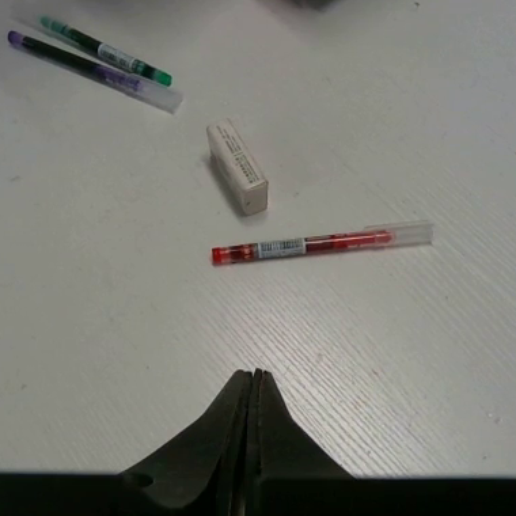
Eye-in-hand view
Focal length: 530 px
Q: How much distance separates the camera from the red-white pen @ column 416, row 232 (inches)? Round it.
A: About 13 inches from the camera.
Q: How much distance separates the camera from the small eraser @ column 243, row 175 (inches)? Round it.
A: About 13 inches from the camera.
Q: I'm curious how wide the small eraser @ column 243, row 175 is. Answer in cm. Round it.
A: About 2 centimetres across.
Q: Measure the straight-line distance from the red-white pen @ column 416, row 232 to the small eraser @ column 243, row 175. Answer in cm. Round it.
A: About 11 centimetres.
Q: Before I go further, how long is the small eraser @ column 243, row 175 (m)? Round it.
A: 0.06 metres.
